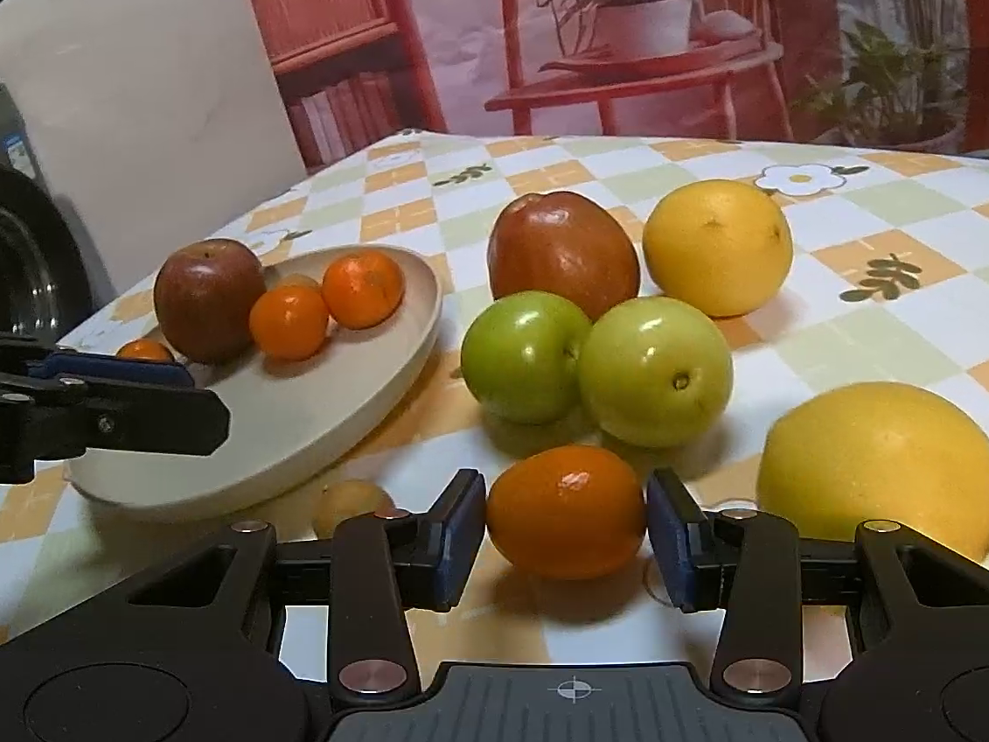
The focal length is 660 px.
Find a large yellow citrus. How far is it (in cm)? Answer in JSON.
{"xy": [715, 239], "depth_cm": 23.4}
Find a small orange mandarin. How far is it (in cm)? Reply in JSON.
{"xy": [288, 318], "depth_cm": 27.9}
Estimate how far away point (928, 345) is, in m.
0.22
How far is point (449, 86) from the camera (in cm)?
85.5
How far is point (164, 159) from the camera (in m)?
1.08
